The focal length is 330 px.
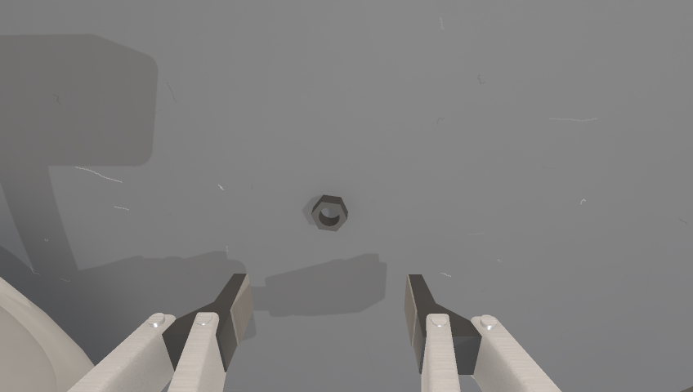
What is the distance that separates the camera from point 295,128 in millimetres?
125

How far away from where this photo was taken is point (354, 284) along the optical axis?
0.157 metres

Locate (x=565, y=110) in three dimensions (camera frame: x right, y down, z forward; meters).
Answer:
(0.077, -0.030, 0.117)

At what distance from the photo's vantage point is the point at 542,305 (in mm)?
156

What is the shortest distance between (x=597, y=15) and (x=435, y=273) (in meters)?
0.111

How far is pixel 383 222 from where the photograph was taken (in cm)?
14.1

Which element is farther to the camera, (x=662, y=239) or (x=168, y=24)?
(x=662, y=239)

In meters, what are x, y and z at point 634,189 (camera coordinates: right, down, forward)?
(0.112, -0.003, 0.128)

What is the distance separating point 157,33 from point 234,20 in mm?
28

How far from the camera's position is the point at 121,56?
11.7cm

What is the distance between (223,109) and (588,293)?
0.177 m

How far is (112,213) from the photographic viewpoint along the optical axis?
147 mm

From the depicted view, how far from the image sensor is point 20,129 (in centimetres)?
13.1

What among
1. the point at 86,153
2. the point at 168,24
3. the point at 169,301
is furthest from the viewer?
the point at 169,301

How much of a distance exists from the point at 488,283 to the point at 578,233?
0.043m

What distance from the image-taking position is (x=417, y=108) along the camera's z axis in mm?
119

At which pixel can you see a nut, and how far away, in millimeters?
(327, 220), 139 millimeters

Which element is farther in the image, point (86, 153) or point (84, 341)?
point (84, 341)
